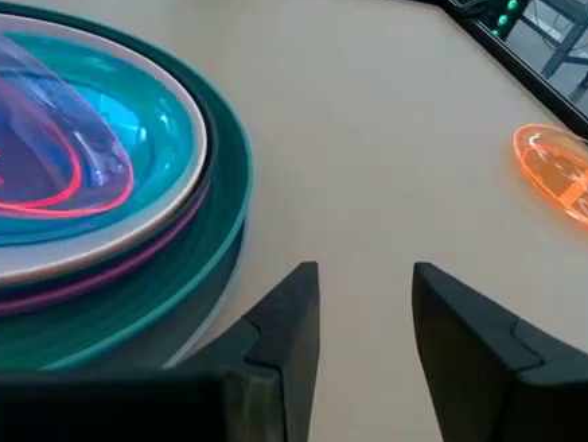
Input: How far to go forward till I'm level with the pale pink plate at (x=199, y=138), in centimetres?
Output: 13.5 cm
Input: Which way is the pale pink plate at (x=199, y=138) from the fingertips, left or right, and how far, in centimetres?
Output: Left: 7.8 cm
